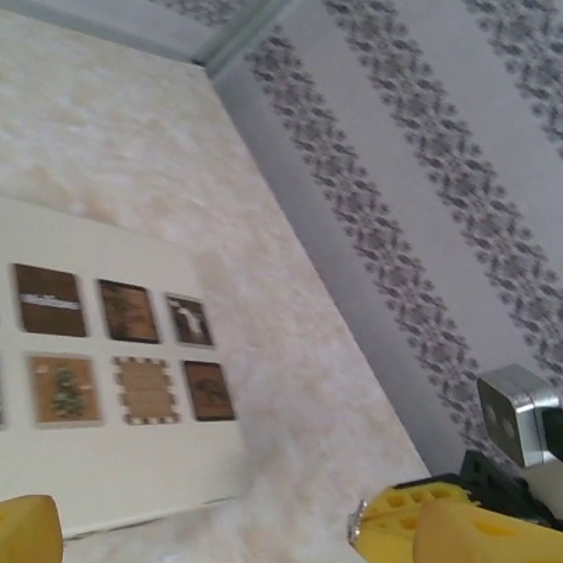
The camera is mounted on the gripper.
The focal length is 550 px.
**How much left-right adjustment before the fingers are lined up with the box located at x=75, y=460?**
0.075 m left

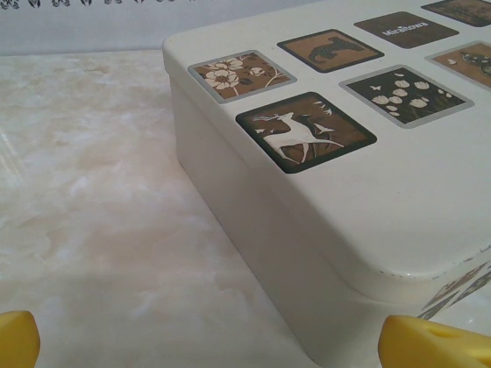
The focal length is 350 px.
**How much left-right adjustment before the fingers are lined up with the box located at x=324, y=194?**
0.036 m right

